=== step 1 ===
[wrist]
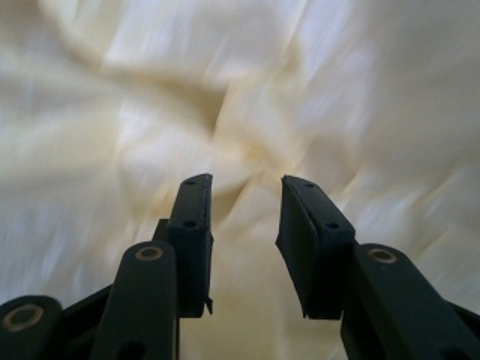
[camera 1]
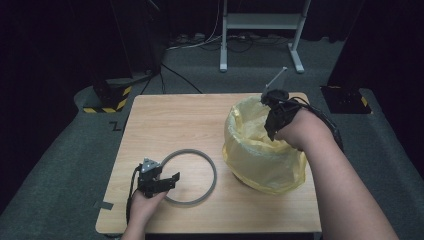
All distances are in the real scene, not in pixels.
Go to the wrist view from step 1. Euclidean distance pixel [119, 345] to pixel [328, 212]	58 millimeters
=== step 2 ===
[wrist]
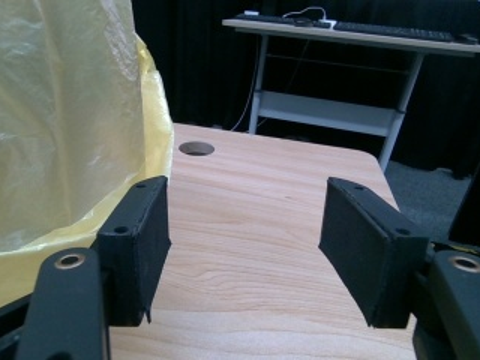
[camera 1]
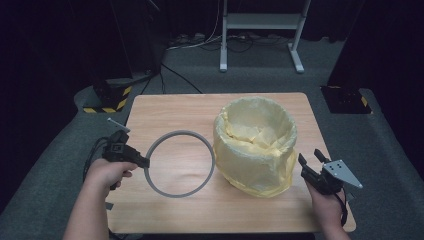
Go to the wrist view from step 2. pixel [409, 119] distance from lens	1869 millimeters
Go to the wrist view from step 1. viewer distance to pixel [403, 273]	66 millimeters
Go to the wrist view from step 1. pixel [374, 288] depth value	61 millimeters
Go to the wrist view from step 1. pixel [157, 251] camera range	71 millimeters
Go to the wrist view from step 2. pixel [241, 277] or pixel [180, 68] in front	pixel [241, 277]
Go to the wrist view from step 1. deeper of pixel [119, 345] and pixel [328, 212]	pixel [328, 212]
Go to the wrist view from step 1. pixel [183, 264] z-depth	77 millimeters
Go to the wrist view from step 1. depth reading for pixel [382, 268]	68 millimeters
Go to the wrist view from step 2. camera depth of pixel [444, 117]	1829 millimeters
